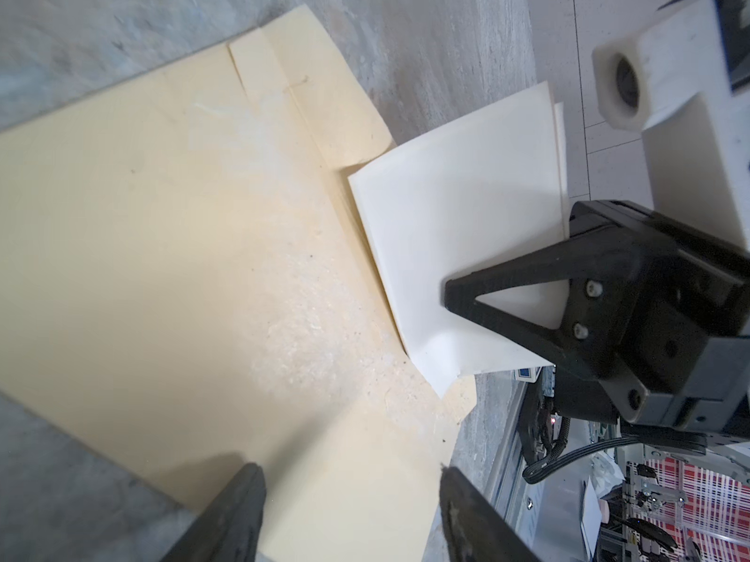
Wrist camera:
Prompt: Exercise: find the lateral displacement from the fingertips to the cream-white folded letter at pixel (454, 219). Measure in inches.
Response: right by 2.0 in

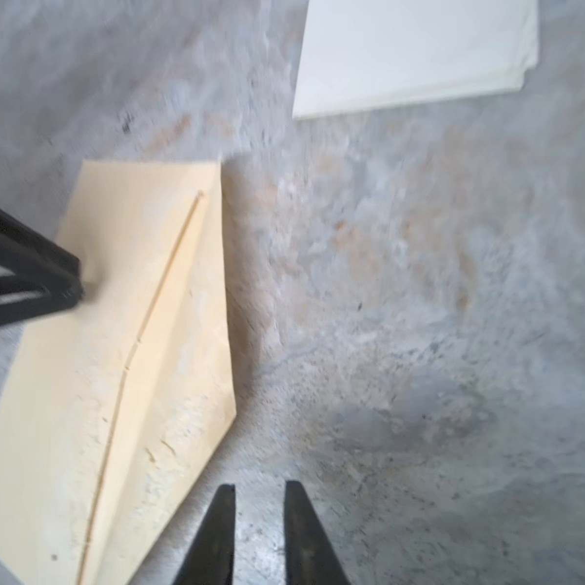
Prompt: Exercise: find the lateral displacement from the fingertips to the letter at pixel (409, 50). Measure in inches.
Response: right by 2.9 in

